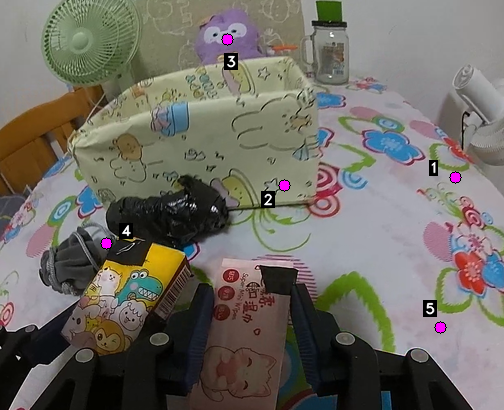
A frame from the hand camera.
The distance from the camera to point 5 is 11cm.
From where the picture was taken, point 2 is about 20cm away.
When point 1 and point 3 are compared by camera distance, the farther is point 3.
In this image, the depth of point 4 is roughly 20cm.
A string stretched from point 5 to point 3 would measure 57cm.
